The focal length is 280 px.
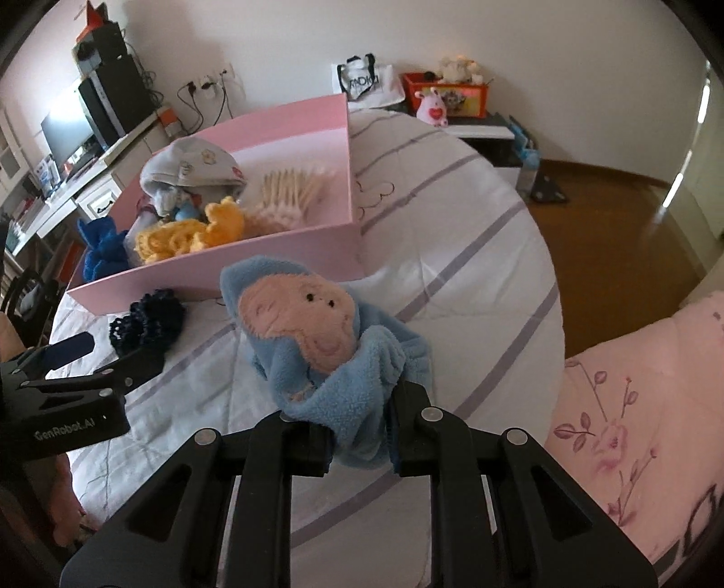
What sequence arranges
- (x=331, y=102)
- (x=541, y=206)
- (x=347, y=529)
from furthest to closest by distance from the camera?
(x=541, y=206) → (x=331, y=102) → (x=347, y=529)

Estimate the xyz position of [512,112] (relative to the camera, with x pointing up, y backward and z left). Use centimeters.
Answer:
(95.6, -109.8, -81.5)

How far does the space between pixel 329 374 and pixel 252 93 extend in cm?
138.7

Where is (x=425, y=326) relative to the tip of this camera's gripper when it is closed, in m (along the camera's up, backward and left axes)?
(0.017, -0.021, -0.035)

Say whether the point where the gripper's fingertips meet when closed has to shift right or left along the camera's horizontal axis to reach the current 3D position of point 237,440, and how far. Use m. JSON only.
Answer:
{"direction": "left", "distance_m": 0.037}

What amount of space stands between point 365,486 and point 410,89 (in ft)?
4.047

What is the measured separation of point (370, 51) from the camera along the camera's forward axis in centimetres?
88.0

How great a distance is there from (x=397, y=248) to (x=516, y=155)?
3.902 feet

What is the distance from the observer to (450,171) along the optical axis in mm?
226

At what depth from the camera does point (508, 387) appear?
0.125 meters

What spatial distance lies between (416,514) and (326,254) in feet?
0.468

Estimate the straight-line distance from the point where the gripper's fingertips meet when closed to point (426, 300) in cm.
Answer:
5.7

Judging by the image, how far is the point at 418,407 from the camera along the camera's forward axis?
0.080m

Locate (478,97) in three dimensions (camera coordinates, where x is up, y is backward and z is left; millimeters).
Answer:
(808, -883, -494)

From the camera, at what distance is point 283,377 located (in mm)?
79

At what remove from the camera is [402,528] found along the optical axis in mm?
93

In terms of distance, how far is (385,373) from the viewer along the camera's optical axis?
8.7 centimetres

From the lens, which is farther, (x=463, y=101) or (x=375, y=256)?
(x=463, y=101)

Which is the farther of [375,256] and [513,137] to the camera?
[513,137]

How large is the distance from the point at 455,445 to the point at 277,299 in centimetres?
7.1

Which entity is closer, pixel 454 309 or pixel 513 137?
pixel 454 309

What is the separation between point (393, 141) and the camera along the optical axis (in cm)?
26.5

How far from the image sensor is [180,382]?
0.147m

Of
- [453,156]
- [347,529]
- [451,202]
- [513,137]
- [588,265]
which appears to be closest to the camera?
[347,529]

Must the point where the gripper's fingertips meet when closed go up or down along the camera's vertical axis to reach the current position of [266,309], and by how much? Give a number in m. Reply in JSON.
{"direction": "up", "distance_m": 0.031}

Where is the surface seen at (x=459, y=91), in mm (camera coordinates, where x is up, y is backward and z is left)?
(812, -866, -401)

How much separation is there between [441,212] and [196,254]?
170 mm
